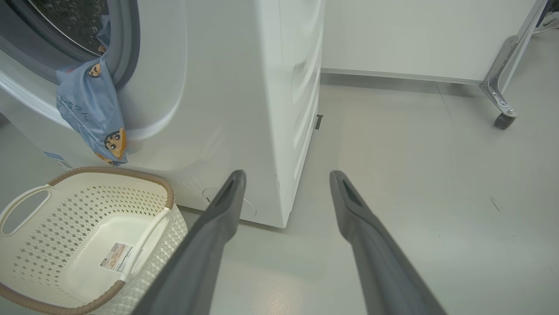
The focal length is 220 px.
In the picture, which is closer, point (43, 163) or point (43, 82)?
point (43, 82)

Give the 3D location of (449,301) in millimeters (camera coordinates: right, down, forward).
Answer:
(289, 245, 341)

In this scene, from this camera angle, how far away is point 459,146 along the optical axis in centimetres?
60.8

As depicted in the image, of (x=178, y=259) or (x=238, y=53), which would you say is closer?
(x=178, y=259)

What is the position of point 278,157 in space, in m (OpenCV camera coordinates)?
(0.001, 0.002, 0.291)

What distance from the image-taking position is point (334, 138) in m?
0.655

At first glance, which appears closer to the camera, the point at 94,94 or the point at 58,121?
the point at 94,94

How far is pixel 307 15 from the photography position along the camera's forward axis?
1.024 feet

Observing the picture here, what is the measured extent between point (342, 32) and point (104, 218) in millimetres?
882

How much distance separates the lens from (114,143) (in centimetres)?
30.1

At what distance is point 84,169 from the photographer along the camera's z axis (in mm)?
417

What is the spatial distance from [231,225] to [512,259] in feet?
1.929

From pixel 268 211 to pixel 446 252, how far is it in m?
0.359

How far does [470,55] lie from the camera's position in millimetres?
691

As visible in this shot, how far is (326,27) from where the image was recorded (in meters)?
0.727

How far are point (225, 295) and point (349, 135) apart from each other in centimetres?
52.9

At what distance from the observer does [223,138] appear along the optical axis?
27.8 cm

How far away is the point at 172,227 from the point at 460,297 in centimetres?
50.9

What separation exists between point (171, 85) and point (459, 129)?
82.1cm

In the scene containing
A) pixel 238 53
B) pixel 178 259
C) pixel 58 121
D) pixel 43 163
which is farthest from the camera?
pixel 43 163

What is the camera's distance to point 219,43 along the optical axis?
7.44 inches

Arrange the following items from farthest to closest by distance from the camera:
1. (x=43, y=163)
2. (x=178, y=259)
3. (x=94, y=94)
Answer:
(x=43, y=163)
(x=94, y=94)
(x=178, y=259)

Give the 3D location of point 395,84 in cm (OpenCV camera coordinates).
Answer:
(49.2, -29.9, 87.8)
